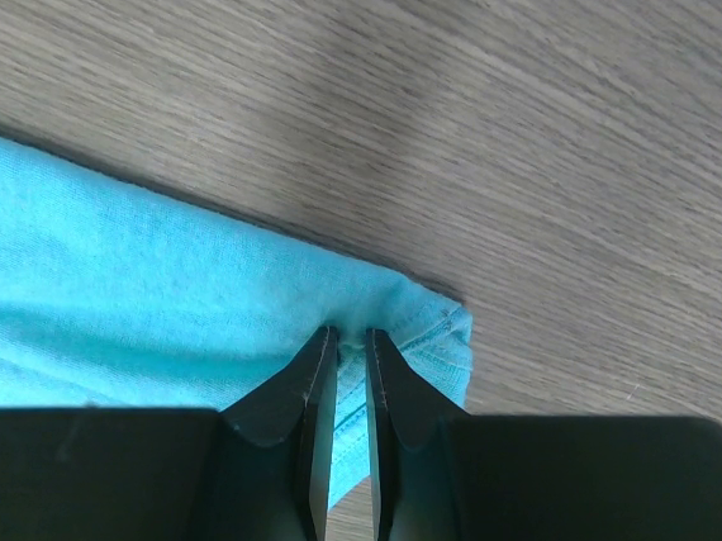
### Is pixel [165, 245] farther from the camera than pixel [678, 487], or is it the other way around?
pixel [165, 245]

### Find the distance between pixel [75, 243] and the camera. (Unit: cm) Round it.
13

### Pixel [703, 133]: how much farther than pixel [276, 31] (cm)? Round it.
2

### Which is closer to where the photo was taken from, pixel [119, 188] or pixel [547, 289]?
pixel [119, 188]

